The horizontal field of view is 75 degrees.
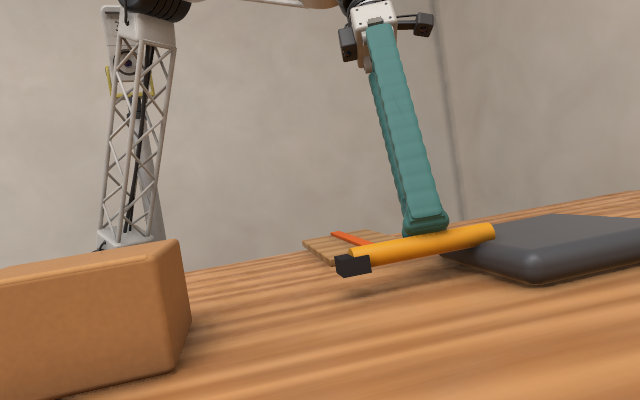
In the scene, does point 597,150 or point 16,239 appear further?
point 16,239

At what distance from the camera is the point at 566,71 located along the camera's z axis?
5.383 feet

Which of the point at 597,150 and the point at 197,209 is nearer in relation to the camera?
the point at 597,150

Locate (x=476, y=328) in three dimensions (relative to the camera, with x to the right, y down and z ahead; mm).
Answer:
(115, 95, 308)

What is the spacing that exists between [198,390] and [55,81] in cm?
233.8

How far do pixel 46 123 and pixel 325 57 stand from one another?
150.0cm

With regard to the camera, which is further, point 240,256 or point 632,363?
point 240,256

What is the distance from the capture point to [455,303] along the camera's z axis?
36.9cm

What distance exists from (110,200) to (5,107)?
26.21 inches

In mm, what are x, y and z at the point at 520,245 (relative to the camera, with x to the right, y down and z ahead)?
(195, 44, 405)

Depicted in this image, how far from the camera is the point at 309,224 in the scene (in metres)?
2.374

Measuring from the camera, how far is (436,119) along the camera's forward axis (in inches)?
99.31

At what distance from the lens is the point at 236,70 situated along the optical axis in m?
2.286

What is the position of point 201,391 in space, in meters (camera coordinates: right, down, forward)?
(-0.078, 0.126, 0.274)

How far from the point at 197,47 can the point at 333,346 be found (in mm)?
2244

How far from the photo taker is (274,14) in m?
2.324

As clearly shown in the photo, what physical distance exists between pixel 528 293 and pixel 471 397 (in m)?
0.181

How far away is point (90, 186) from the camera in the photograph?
214.6 centimetres

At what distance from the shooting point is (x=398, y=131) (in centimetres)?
47.6

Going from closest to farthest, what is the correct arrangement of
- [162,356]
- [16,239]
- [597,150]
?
[162,356]
[597,150]
[16,239]

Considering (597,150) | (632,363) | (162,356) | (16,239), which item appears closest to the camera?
(632,363)

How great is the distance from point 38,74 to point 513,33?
230.3 centimetres

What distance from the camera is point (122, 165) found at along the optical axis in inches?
85.64
